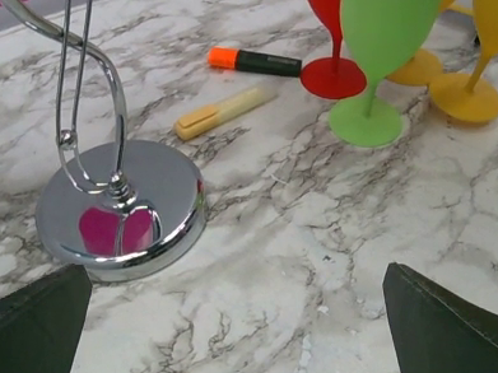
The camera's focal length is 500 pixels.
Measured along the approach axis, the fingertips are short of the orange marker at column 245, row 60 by 40.7 cm.
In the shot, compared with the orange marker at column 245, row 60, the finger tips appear lower.
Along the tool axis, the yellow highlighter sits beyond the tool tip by 31.2 cm.
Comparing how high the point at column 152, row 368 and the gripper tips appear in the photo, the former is lower.
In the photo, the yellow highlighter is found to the left of the gripper.
